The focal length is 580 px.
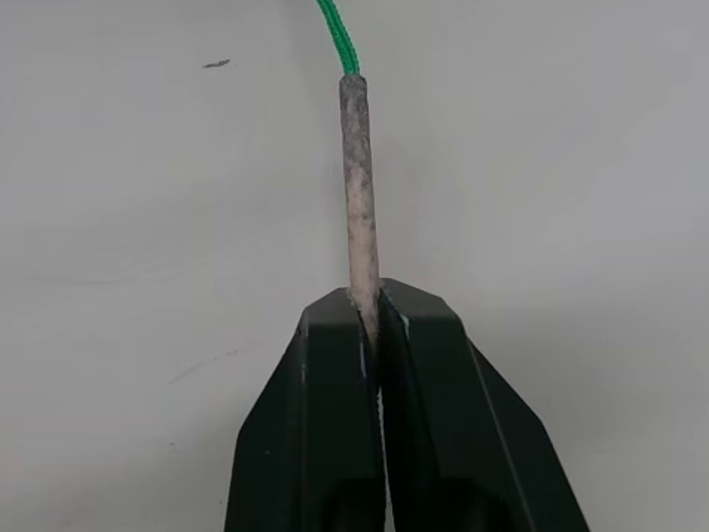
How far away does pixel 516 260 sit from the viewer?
108 millimetres

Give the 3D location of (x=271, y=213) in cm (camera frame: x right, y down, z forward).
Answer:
(-1.6, -1.0, 11.2)

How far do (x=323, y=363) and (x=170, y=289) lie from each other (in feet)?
0.16

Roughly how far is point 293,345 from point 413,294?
20 mm

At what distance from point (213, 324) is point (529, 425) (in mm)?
60

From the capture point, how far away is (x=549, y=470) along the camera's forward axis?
0.06 meters

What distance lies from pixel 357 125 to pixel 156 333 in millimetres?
52

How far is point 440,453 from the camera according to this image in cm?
6.2

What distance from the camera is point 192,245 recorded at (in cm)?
11.0

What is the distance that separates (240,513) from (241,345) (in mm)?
48

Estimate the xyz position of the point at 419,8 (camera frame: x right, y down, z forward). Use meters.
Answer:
(0.014, -0.055, 0.124)

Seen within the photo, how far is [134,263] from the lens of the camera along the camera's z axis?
0.356 ft

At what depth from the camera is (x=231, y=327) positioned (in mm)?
106

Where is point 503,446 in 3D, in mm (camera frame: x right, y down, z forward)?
(16, 20, 64)

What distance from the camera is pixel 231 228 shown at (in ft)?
0.36

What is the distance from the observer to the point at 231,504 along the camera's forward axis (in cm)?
6.0

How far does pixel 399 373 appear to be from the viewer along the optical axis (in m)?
0.07

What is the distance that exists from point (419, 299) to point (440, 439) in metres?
0.03
